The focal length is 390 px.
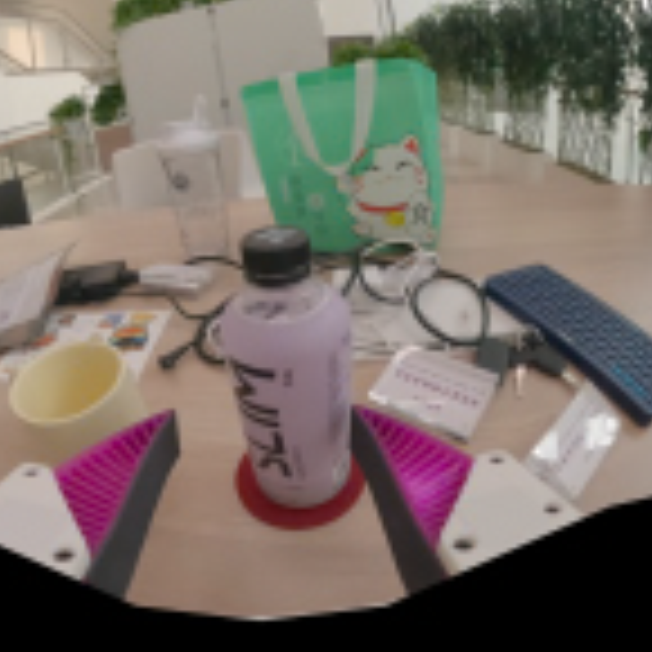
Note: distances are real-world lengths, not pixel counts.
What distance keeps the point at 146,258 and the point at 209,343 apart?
12.05 inches

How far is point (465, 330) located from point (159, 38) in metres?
3.046

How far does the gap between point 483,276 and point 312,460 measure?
373 millimetres

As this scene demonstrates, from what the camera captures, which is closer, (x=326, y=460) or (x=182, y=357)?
(x=326, y=460)

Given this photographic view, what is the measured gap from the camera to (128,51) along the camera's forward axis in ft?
7.065

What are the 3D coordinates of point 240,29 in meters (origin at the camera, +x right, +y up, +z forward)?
(-0.539, 2.093, 2.161)

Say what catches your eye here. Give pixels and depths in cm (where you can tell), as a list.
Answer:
- dark keyboard-like slab (591, 334): 33.8 cm
- yellow cup (69, 393): 27.0 cm
- clear bottle (285, 370)
- wooden table (613, 483)
- red coaster (294, 514): 23.7 cm
- green bag (375, 146): 46.2 cm

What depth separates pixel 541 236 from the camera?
0.582m

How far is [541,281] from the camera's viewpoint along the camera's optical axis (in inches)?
17.30

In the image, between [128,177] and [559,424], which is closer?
[559,424]

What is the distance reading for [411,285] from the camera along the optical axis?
1.458ft

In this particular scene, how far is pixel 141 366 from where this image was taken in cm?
37.0

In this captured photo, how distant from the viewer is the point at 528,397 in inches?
12.02

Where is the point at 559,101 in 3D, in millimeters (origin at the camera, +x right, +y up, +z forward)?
(2040, 1688, 2387)

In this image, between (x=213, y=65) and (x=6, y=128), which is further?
(x=6, y=128)

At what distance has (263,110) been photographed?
1.549 feet

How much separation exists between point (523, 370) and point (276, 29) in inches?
112.30

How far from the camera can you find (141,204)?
36.91 inches
